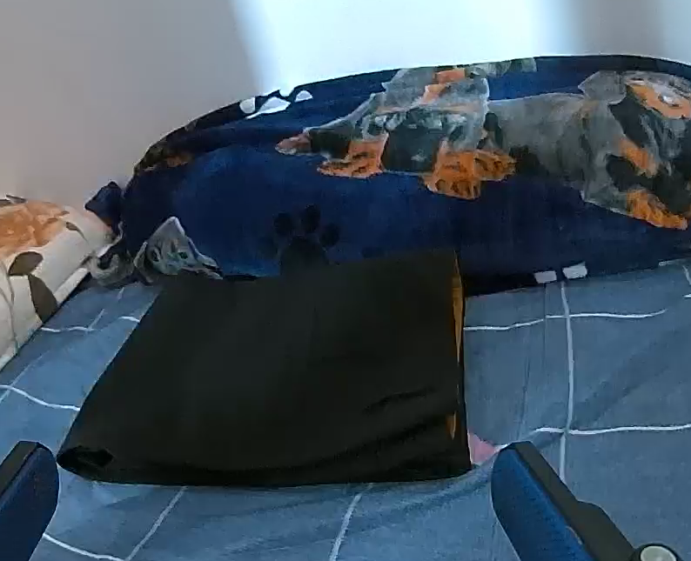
| the spot at (311, 524) range from camera | 29 cm |
| farther from camera (the spot at (297, 237) vs the spot at (654, 513)) | the spot at (297, 237) |
| the spot at (233, 154) distance from lens | 56 cm |
| the spot at (644, 168) vs the spot at (209, 183) nearer camera | the spot at (644, 168) |
